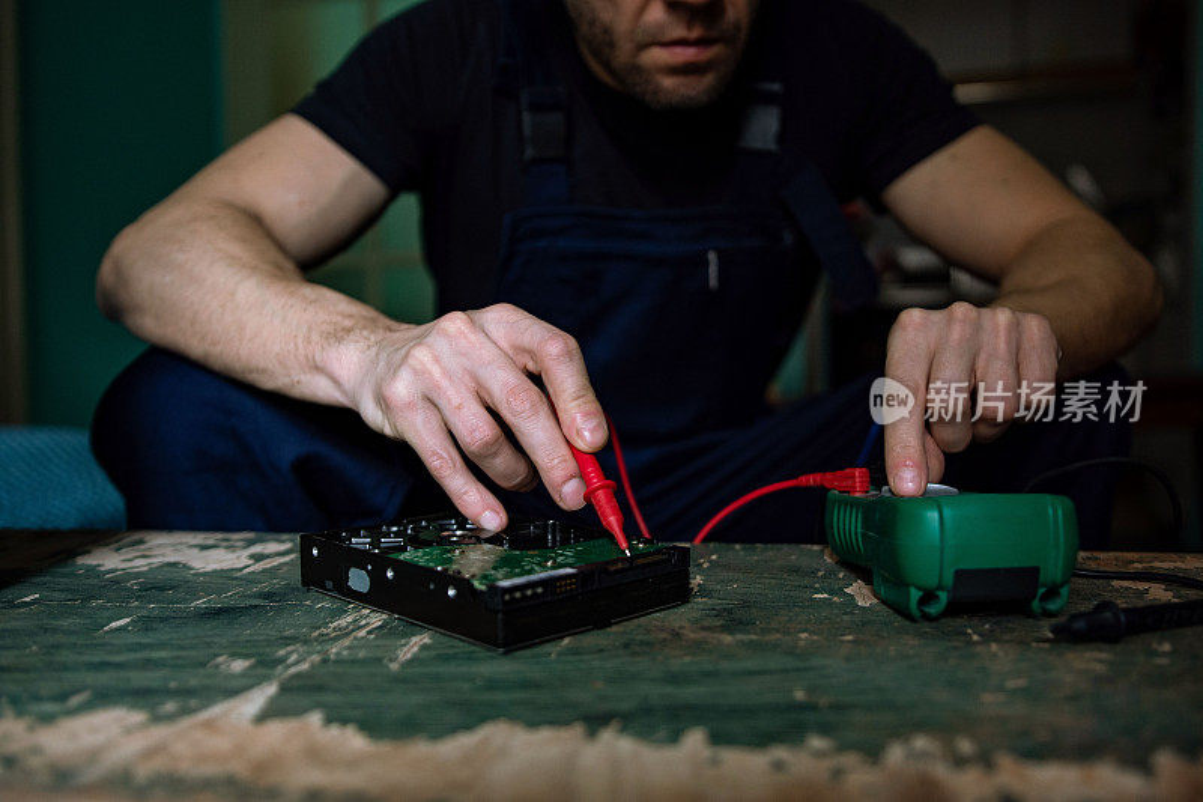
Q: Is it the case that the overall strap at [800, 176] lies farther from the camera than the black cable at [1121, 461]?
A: Yes.
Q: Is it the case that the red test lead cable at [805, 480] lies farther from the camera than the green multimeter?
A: Yes.
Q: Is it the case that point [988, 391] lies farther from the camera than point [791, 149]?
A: No.
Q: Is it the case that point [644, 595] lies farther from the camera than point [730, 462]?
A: No.
